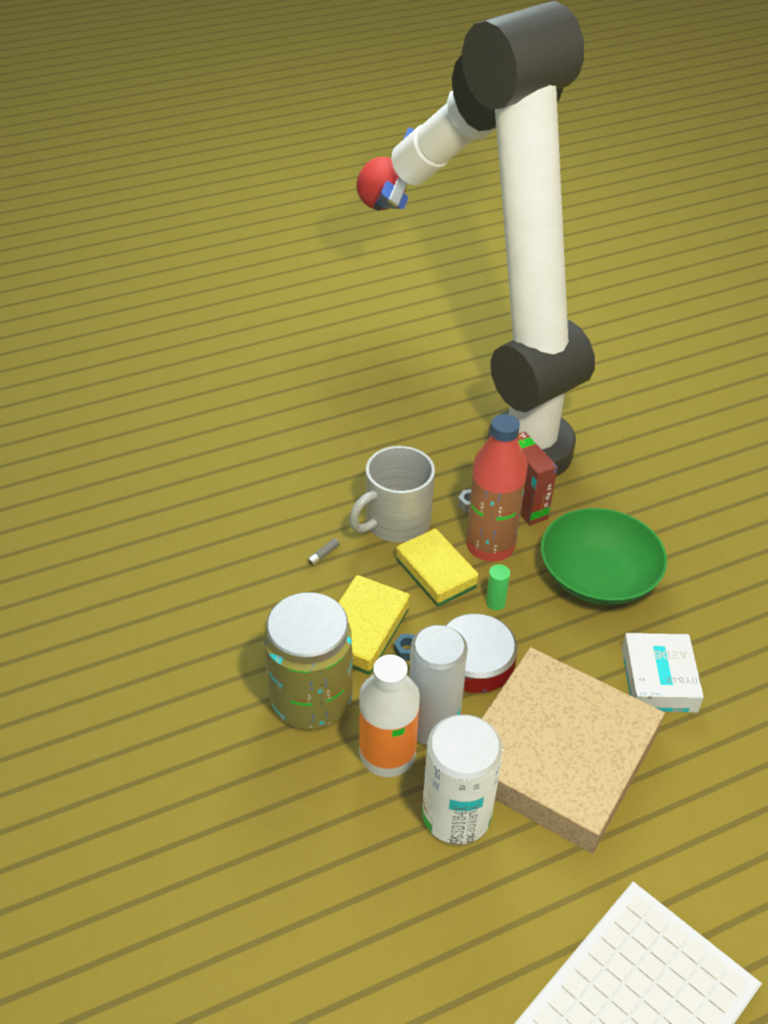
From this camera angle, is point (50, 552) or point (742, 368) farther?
point (742, 368)

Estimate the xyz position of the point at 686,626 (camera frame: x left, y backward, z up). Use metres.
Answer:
(-0.335, -1.196, -0.127)

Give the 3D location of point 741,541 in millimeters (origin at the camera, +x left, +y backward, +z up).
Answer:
(-427, -1289, -35)

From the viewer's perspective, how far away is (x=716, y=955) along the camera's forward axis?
3.033 ft

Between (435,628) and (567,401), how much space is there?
55.9 cm

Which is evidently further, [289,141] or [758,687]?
[289,141]

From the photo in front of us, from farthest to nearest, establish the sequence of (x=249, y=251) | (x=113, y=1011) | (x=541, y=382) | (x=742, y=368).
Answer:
1. (x=249, y=251)
2. (x=742, y=368)
3. (x=541, y=382)
4. (x=113, y=1011)

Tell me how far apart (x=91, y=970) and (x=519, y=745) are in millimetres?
432

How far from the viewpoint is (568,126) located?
2049 millimetres

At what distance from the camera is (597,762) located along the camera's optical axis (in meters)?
1.031

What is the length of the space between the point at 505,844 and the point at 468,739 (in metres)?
0.133

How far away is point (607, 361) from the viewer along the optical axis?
1.534m

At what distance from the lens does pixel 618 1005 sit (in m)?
0.891

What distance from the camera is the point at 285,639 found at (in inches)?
40.17

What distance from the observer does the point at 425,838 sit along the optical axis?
1.012m

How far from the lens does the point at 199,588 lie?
4.017 ft

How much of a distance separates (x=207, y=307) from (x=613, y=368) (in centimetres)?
60.2

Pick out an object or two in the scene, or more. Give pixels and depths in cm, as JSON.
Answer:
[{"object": "bottle", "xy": [497, 492], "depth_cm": 118.1}, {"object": "cylinder", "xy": [497, 587], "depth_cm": 118.1}]
